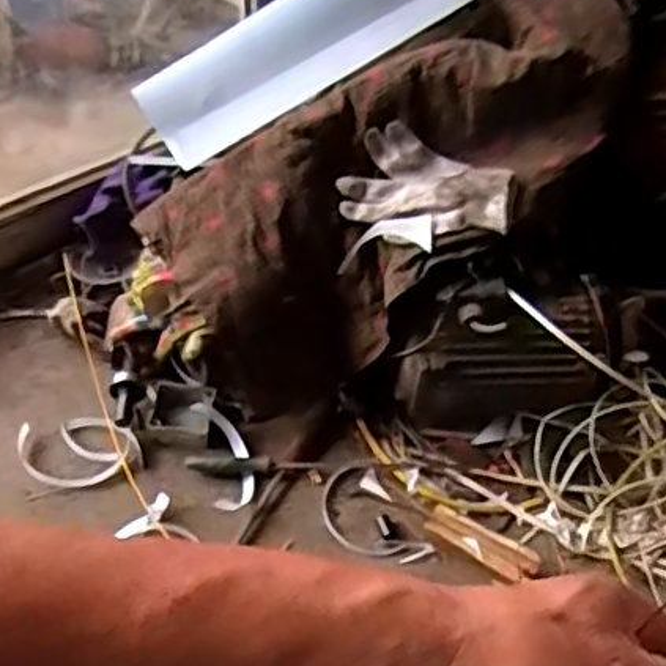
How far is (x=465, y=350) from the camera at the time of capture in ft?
3.343

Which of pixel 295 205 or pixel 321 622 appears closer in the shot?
pixel 321 622

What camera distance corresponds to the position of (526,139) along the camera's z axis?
104.2 centimetres

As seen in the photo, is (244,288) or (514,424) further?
(514,424)

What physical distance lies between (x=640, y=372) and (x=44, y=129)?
1002 mm

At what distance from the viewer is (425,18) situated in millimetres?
1092

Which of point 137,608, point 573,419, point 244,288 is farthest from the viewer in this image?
point 573,419

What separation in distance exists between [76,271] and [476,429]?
55.9 cm

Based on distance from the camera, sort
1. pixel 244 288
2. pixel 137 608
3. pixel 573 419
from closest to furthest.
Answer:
1. pixel 137 608
2. pixel 244 288
3. pixel 573 419

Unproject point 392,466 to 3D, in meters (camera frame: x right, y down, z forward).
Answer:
(0.072, 0.160, 1.061)

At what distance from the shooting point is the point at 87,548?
29.7cm

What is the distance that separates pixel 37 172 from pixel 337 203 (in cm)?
63.6

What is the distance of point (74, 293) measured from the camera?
3.862 ft

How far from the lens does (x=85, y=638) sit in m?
0.282

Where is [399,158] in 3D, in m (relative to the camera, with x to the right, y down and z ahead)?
(0.076, -0.199, 1.031)

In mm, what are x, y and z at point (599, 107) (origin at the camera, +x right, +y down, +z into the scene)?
(304, -257, 1026)

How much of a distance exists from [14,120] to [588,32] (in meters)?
0.930

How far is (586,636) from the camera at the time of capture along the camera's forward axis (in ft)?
1.022

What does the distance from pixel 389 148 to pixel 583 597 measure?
76.5 cm

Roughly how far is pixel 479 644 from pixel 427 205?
0.749 metres

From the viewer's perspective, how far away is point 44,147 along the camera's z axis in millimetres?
1477

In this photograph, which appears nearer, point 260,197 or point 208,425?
point 260,197

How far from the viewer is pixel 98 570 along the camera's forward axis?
0.292m
